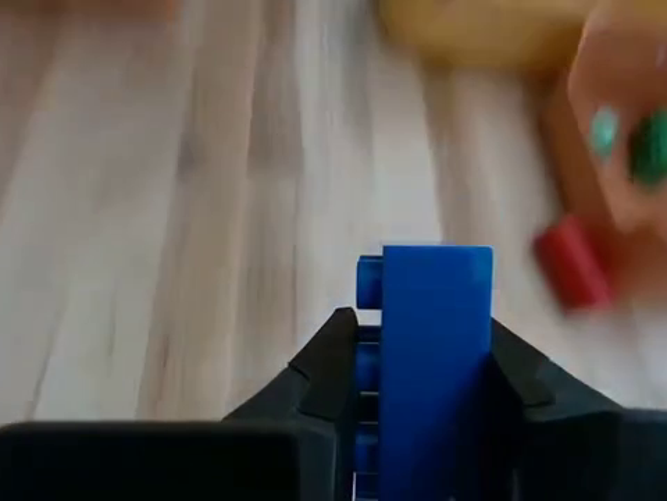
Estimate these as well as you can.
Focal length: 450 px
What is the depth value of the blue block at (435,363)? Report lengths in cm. 8 centimetres
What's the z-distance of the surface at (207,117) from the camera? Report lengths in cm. 31 centimetres
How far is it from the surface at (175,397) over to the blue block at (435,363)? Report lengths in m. 0.19 metres
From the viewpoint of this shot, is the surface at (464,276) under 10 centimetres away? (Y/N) Y
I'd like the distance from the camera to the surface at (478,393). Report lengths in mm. 76 millimetres
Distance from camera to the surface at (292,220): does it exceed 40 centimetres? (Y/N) N
